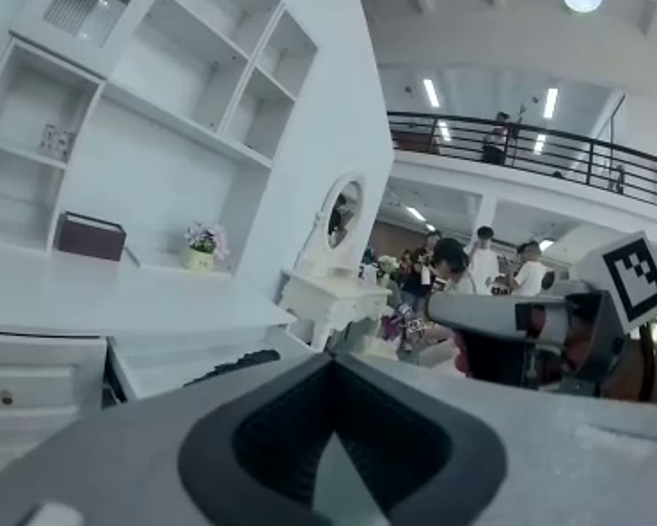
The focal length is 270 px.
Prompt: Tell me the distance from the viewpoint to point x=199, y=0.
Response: That's 69.2 cm.

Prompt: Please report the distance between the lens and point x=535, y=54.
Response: Approximately 323.8 cm.

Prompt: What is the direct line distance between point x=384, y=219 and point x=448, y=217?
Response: About 138.9 cm, straight-line.

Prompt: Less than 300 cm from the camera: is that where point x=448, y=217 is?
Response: no

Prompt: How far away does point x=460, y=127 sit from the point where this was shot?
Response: Estimated at 419.0 cm.

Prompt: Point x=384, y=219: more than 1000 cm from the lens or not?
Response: no

